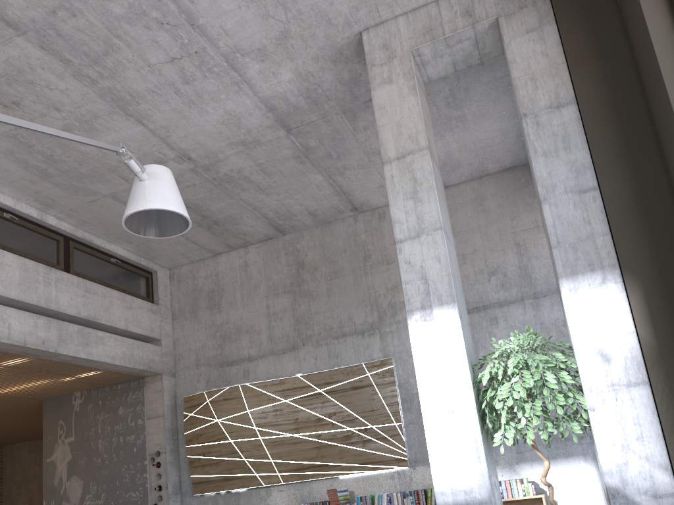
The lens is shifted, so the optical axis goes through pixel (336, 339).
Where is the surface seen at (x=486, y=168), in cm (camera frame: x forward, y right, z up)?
(789, 204, 234)

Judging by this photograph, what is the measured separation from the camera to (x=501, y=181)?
26.2 feet

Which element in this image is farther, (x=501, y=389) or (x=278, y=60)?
(x=278, y=60)

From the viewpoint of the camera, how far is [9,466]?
14855mm

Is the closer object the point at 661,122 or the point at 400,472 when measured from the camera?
the point at 661,122

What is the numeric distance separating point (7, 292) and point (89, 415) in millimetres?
3302

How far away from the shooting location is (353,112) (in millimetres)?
6329

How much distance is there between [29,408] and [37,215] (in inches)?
184

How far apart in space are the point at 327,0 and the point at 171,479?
6847 mm

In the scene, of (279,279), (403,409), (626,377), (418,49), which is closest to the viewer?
(626,377)

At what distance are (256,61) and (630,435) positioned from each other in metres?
4.51

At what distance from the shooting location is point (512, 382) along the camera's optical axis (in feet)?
13.4

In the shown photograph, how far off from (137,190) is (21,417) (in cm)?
944

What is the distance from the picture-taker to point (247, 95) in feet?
19.2

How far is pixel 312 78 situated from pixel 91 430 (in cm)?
673

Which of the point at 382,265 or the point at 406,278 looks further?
the point at 382,265

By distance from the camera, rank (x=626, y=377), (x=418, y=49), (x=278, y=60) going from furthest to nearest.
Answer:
(x=278, y=60) > (x=418, y=49) > (x=626, y=377)

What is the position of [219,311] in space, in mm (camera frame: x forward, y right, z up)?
(9352, -1904, 455)

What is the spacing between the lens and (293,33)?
514 cm

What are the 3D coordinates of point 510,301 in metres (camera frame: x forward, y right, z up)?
(7.64, 2.30, 0.50)

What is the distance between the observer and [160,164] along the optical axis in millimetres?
6832

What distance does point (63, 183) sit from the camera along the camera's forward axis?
6.98 m

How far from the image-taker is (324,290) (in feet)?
28.5
